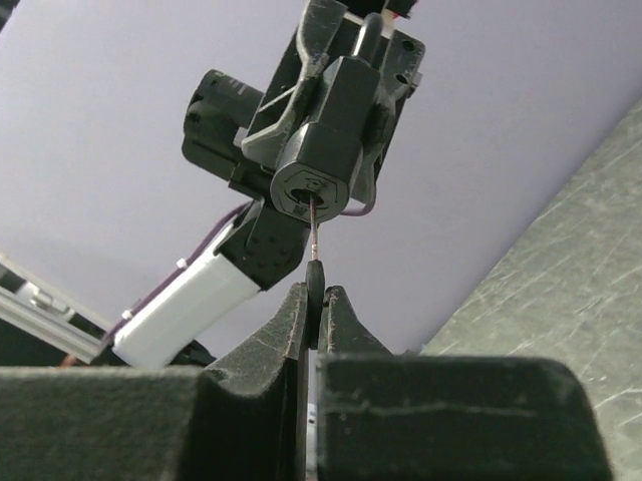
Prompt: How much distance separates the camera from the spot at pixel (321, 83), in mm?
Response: about 165 millimeters

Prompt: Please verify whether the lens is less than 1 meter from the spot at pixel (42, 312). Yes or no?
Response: yes

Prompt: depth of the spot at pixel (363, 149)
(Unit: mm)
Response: about 170 millimeters

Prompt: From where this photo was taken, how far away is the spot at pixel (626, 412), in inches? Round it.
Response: about 17 inches

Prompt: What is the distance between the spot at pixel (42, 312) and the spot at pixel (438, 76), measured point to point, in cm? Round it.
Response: about 77 centimeters

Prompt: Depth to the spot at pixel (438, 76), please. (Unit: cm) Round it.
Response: about 70 centimeters

